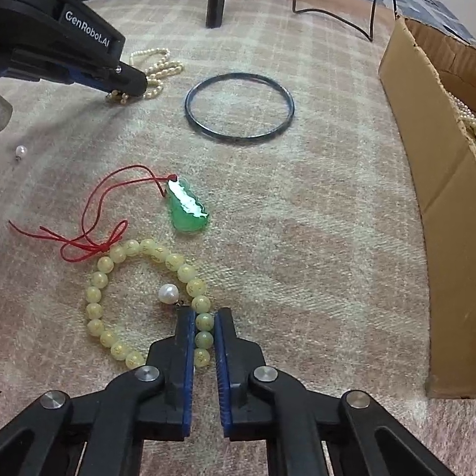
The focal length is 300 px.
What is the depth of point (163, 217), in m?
0.149
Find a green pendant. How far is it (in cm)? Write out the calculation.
Location: (189, 216)
Opposite edges: (170, 215), (196, 197)
Size in the image = sqrt((196 - 170)^2 + (215 - 197)^2) = 32 px
Real size ≈ 1.5 cm
Depth = focal length * real size / size in the image = 300 * 1.5 / 32 = 14.1 cm
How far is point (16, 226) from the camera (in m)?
0.151
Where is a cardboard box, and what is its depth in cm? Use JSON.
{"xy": [446, 174], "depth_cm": 11.1}
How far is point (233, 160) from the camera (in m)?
0.162
